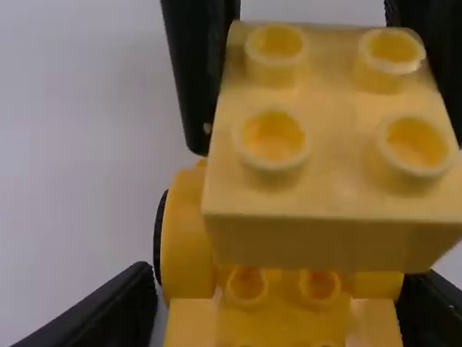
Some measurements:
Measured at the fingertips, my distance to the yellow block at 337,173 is 6 cm.
